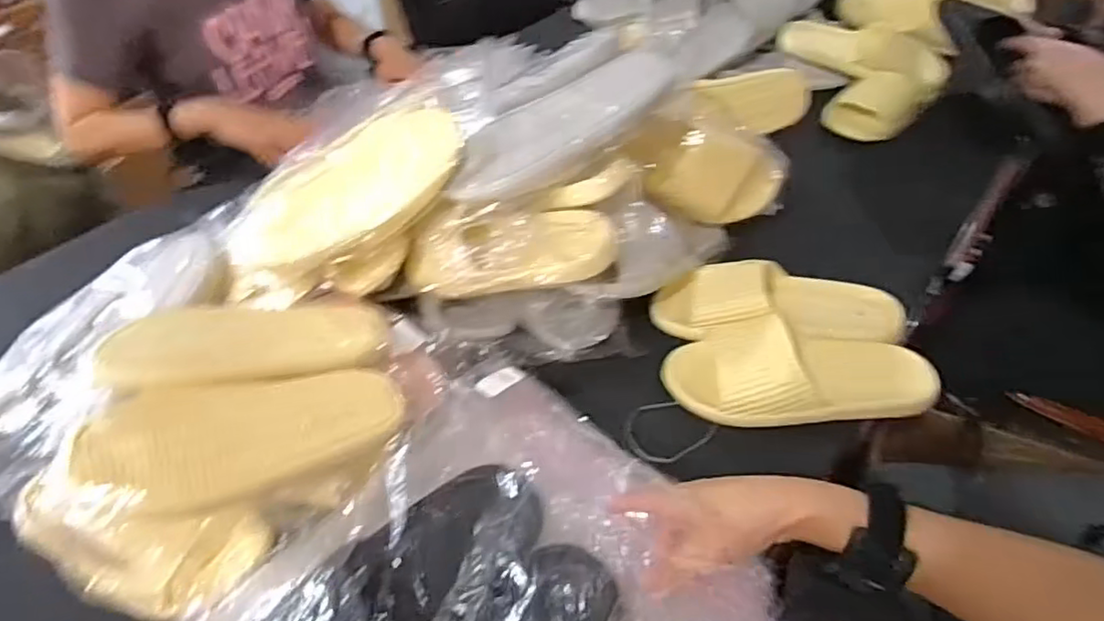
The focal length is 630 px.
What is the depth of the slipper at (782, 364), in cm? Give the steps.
Edge pixels: (661, 381), (930, 364)
Real size across the line of sight ≈ 25.6 cm
Size in pixels = √((930 - 661)² + (381 - 364)²) = 270 px
Distance from the camera = focal length · real size / size in pixels = 630 · 25.6 / 270 = 59.7 cm
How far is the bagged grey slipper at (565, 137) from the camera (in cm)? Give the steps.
Edge pixels: (448, 195), (682, 76)
Real size across the line of sight ≈ 26.7 cm
Size in pixels = √((682 - 448)² + (195 - 76)²) = 263 px
Distance from the camera = focal length · real size / size in pixels = 630 · 26.7 / 263 = 64.0 cm
